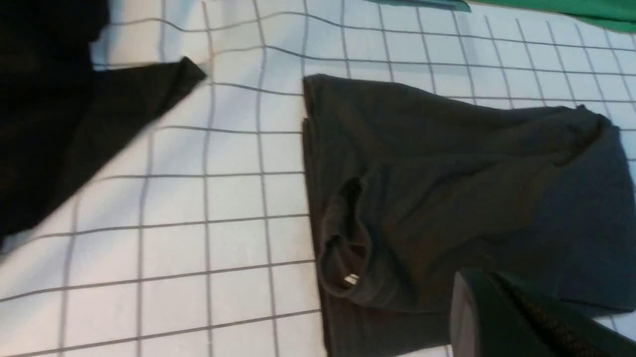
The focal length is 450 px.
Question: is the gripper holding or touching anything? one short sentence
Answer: It doesn't clearly hold anything; the dark shape at the bottom right overlaps the dark cloth in view, but I can't tell if they touch.

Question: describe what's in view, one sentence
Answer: A dark, loosely folded piece of cloth, possibly a garment, lies on a white surface with a dark grid pattern, with dark shapes at the left and bottom right edges and a strip of green at the top right.

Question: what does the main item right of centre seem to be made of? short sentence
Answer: It seems to be made of soft fabric.

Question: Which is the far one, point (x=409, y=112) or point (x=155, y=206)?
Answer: point (x=409, y=112)

